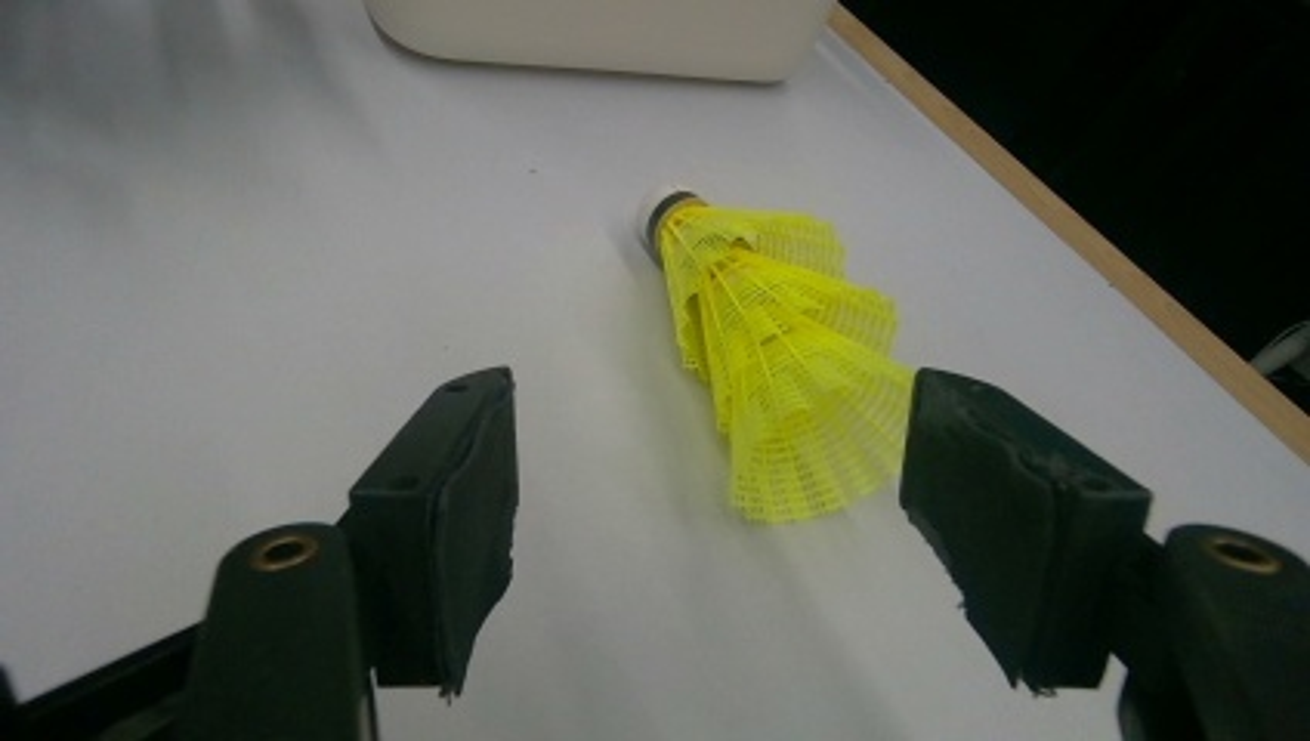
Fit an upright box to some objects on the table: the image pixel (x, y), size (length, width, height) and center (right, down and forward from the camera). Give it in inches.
yellow shuttlecock: [811, 399], [4.8, 2.2, 2.1], [1.2, -0.7, 8.6] in

